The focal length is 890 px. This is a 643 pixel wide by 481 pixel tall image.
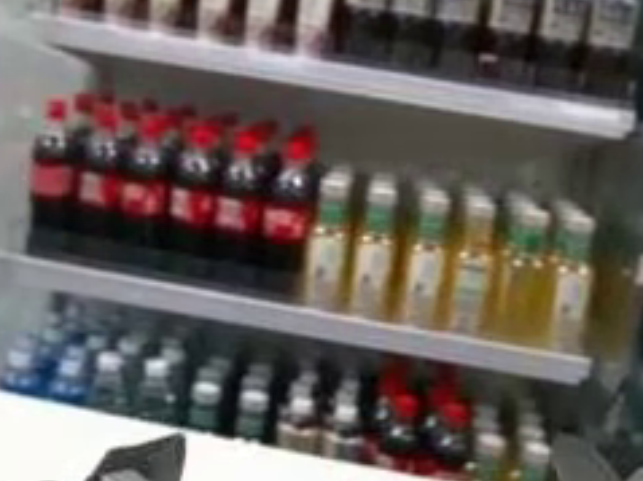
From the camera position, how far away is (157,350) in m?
1.456

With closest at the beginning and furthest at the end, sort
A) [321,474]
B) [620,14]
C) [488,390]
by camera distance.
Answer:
[321,474], [620,14], [488,390]

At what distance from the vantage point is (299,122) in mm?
1589

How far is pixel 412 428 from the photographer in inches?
52.65

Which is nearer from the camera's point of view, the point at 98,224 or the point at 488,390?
the point at 98,224

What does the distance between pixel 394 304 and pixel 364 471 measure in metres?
0.745

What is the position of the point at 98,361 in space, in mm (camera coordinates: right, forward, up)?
(-338, 1339, -182)

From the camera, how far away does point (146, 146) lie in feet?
4.321

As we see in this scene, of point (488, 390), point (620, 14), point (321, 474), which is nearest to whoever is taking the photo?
point (321, 474)

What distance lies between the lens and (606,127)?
126.7cm

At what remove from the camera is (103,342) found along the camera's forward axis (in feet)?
4.762

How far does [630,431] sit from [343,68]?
64.4cm

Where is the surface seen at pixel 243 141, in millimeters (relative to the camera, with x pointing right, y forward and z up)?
(-117, 1318, 148)

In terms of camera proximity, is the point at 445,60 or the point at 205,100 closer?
the point at 445,60

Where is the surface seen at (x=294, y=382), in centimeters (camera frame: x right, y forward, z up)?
(-4.3, 141.7, -22.7)

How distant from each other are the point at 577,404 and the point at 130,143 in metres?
0.766

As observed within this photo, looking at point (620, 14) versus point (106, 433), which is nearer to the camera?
point (106, 433)

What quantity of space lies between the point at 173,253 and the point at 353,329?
0.294m

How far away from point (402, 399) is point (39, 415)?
810 millimetres

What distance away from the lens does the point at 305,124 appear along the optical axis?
5.210 feet

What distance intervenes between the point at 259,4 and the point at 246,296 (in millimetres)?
429

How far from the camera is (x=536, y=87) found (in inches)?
51.56

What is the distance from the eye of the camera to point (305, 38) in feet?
4.258
